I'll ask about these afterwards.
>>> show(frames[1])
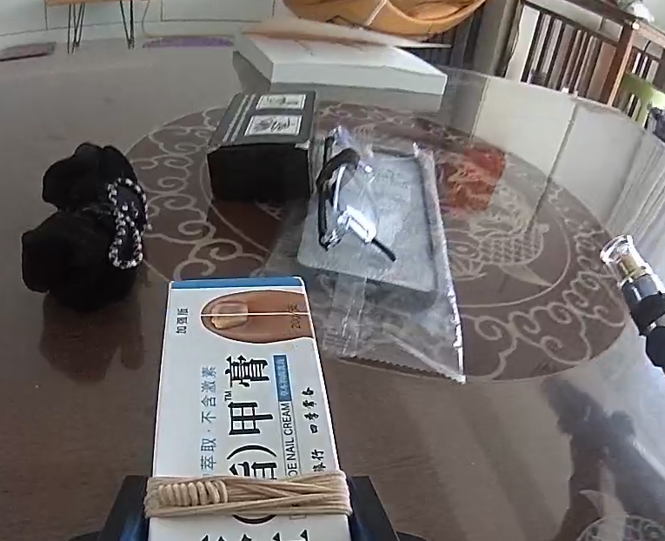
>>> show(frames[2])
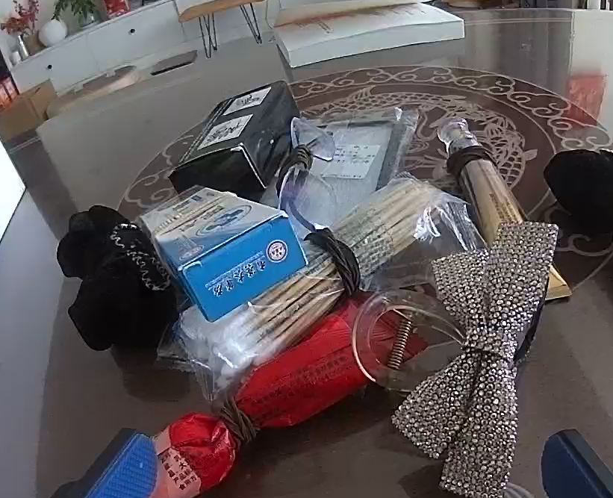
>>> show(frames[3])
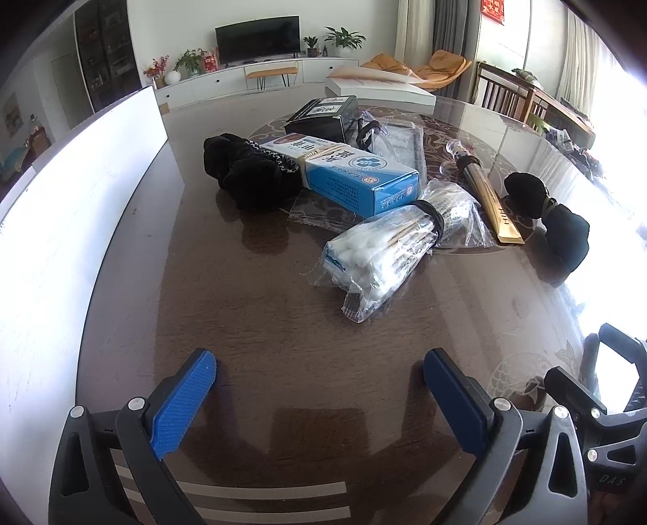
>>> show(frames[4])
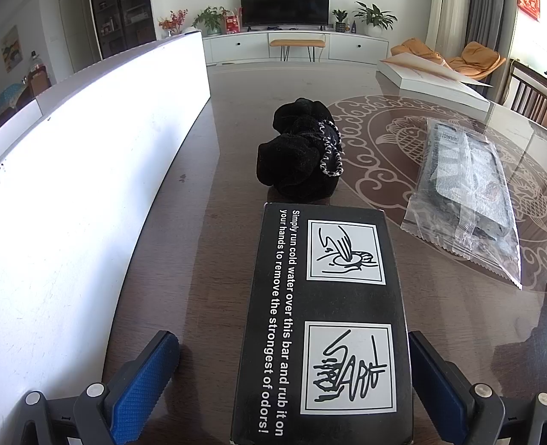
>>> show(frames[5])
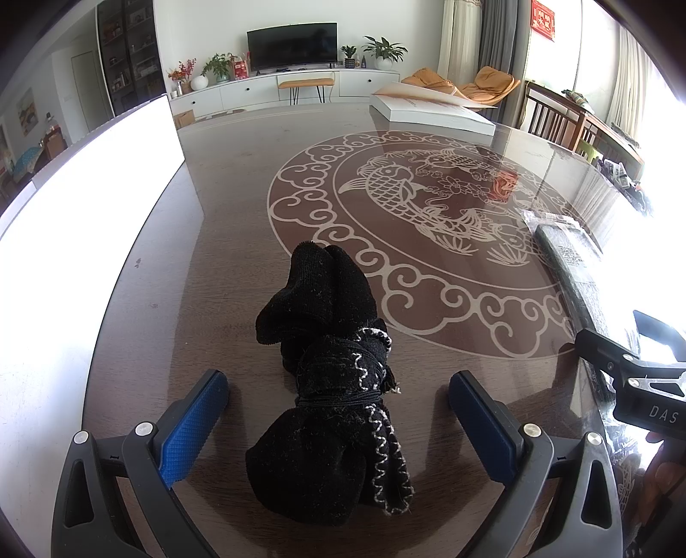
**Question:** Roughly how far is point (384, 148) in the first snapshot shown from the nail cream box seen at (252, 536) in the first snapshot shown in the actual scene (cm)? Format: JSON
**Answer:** {"result_cm": 33.0}

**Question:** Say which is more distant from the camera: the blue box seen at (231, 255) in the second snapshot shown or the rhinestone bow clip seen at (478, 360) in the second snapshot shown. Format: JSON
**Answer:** {"result": "blue box"}

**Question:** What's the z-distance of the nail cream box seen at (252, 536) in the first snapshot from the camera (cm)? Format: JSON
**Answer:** {"result_cm": 9.4}

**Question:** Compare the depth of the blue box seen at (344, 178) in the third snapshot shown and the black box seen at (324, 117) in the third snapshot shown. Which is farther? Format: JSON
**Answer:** {"result": "black box"}

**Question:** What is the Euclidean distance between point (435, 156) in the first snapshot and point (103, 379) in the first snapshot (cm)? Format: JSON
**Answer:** {"result_cm": 32.9}

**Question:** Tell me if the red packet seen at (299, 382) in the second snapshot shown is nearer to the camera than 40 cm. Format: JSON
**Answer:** {"result": true}

